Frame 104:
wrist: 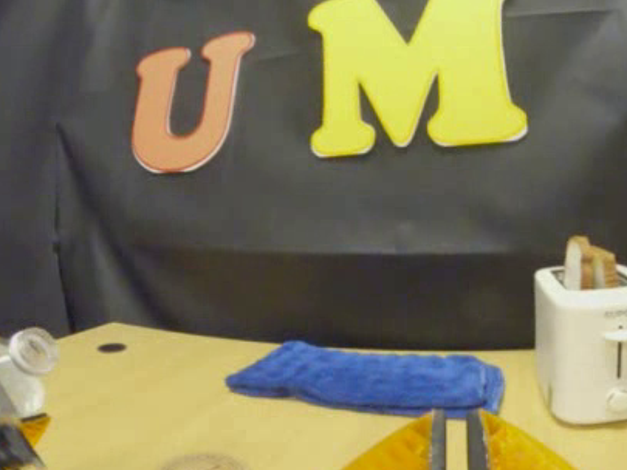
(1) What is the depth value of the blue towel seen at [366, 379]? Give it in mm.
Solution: About 610mm.
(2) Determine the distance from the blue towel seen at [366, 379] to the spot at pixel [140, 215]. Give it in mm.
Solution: About 639mm.
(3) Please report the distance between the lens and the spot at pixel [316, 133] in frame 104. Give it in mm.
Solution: About 805mm.
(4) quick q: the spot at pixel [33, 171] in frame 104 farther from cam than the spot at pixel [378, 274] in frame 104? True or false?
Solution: True.
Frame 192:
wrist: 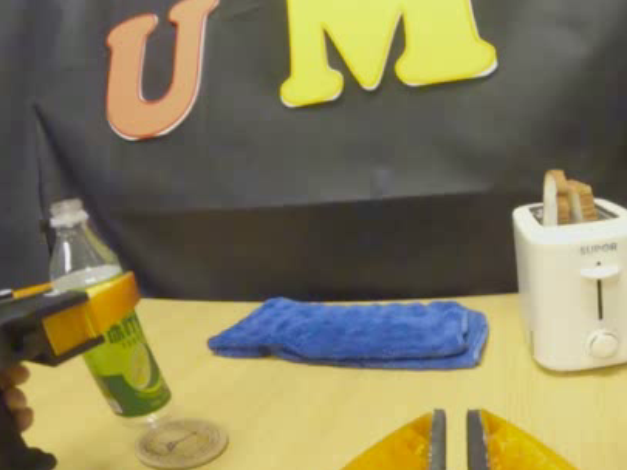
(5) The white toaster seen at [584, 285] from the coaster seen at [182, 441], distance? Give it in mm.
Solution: About 398mm.
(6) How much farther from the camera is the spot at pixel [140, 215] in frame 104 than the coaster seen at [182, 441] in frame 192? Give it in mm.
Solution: 599mm.
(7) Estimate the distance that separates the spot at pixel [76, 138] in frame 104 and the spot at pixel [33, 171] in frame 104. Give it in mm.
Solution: About 152mm.
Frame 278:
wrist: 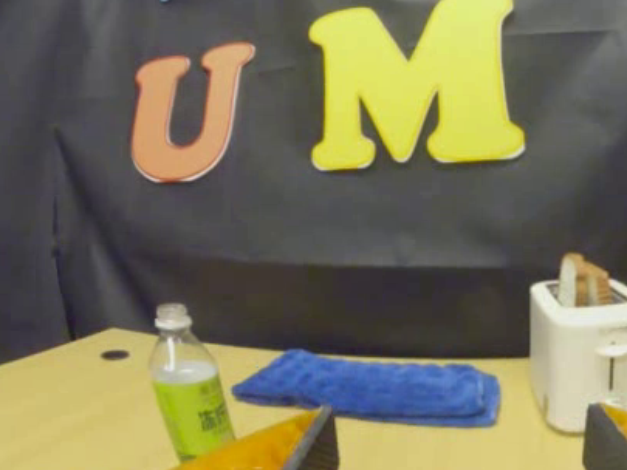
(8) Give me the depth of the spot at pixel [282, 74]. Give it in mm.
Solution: About 862mm.
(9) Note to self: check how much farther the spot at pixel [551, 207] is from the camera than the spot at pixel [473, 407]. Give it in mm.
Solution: About 101mm.
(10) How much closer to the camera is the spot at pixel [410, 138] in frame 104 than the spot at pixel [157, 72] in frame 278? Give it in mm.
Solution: 313mm.
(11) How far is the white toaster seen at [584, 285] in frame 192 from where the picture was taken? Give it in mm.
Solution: About 385mm.
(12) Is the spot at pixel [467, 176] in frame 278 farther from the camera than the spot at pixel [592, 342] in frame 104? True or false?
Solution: True.
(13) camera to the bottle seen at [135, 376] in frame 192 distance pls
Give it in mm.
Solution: About 351mm.
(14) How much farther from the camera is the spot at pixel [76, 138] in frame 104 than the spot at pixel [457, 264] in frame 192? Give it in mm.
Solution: 456mm.
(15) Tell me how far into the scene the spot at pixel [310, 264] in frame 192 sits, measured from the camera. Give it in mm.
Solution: About 793mm.
